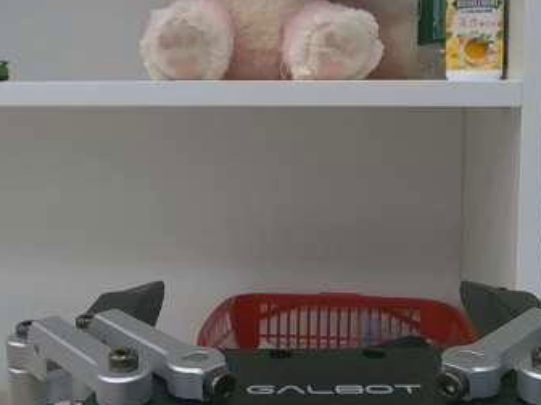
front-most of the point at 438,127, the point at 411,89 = point at 411,89
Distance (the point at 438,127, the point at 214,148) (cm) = 24.4
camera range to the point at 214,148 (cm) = 70.5
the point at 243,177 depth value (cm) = 70.6
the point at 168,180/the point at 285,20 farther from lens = point at 168,180
